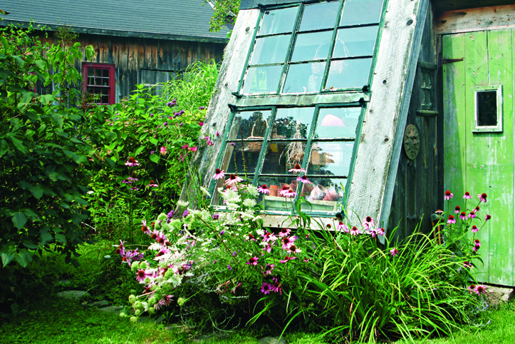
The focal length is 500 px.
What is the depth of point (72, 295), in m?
4.184
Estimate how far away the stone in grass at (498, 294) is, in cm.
432.4
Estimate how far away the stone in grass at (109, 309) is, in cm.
390.2
